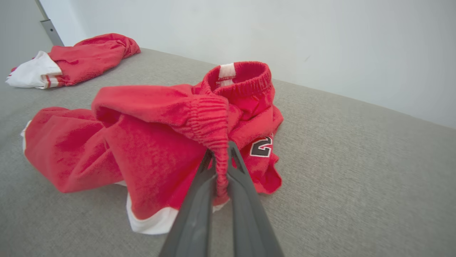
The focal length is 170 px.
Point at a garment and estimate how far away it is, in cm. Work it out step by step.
Location: (75, 136)
Opposite edges: (46, 176), (274, 133)
Size in the image = sqrt((274 - 46)**2 + (176 - 133)**2) = 232 px
Actual size ~ 21.1 cm
Depth = focal length * actual size / size in the image = 170 * 21.1 / 232 = 15.5 cm
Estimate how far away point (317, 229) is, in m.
0.136
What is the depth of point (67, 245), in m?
0.133
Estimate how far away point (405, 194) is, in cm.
15.6
